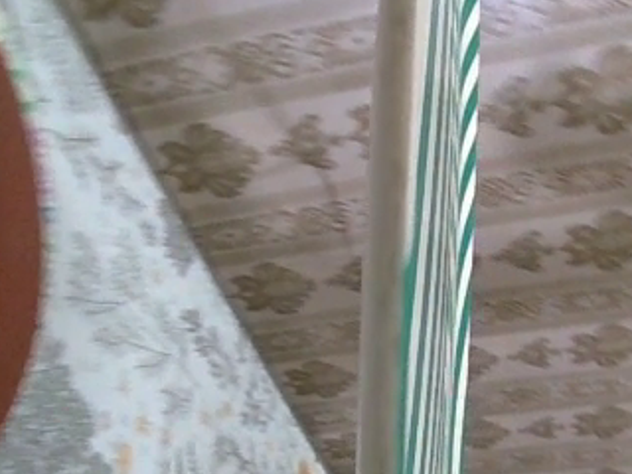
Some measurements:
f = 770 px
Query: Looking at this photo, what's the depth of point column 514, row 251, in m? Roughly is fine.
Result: 0.60 meters
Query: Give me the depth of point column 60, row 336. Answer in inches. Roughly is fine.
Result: 15 inches
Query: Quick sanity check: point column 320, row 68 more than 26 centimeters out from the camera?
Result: Yes
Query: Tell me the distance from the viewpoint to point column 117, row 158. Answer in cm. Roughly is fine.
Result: 46 centimeters
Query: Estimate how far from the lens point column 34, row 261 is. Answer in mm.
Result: 345 millimeters
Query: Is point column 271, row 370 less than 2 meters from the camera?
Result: Yes
